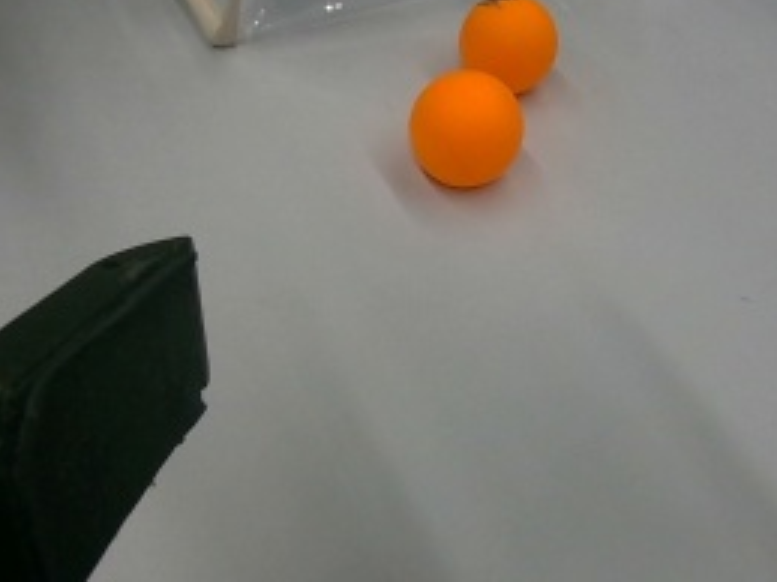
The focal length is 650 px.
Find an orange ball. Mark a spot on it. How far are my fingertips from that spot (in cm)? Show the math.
Where the fingertips would meet: pixel (515, 259), depth ≈ 11.2 cm
Orange ball: pixel (466, 124), depth ≈ 21.3 cm
Forward = object depth − fingertip depth = 21.3 − 11.2 = 10.1 cm
Right of the fingertips ≈ -0.8 cm
Down from the fingertips ≈ -3.8 cm
Straight-line distance = √(forward² + right² + down²) = √(10.1² + (-0.8)² + (-3.8)²) = 10.8 cm
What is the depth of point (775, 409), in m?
0.20
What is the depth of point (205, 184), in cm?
22.0
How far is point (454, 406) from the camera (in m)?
0.18
